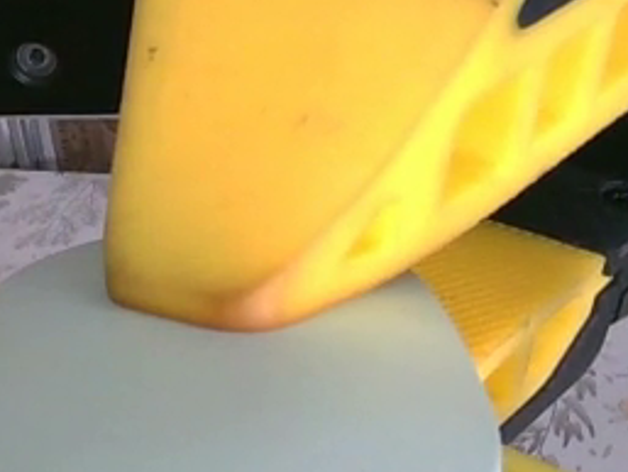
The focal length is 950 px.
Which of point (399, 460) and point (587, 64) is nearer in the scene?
point (399, 460)

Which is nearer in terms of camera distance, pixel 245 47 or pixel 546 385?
pixel 245 47

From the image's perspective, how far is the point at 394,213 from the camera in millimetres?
75

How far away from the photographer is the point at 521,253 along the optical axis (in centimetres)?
12.8

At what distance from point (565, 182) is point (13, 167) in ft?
2.437

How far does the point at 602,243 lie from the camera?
13.1 centimetres

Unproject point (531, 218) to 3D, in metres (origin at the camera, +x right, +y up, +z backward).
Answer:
(0.029, 0.003, -0.135)

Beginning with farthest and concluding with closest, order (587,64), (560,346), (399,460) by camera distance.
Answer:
1. (560,346)
2. (587,64)
3. (399,460)

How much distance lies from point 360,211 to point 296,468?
2.0 centimetres

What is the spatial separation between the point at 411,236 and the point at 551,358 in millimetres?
53

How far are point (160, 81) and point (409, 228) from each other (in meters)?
0.023

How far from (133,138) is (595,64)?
0.045m

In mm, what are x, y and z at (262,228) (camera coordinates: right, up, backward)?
(-4, 1, -71)

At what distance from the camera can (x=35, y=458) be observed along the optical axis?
0.058 meters

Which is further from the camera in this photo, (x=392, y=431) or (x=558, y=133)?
(x=558, y=133)

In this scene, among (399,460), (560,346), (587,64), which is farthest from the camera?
(560,346)

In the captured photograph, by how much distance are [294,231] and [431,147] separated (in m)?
0.012

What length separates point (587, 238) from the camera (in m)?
0.132

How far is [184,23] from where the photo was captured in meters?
0.074

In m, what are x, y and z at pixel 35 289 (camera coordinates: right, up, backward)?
(-0.023, -0.004, -0.077)

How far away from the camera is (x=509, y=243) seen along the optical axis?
0.130 metres

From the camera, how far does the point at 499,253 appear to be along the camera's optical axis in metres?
0.128

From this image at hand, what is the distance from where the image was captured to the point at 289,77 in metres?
0.072
